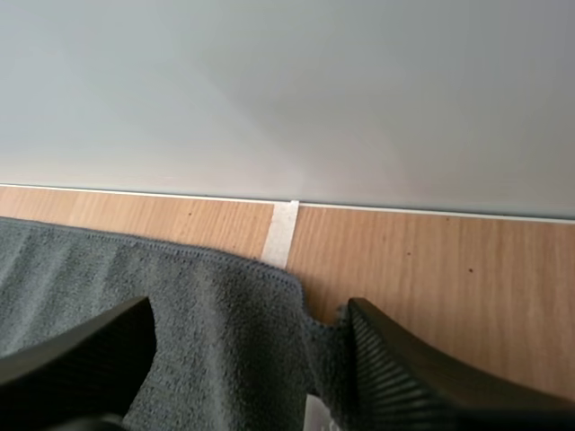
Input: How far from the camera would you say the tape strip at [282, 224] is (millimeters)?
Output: 147mm.
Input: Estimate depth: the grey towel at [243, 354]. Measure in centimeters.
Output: 13.6cm.
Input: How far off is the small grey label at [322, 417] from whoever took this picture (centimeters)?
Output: 11.8cm.
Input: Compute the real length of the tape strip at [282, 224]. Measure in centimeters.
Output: 2.7cm.
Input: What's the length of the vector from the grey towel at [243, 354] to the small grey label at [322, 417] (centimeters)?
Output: 3.7cm.
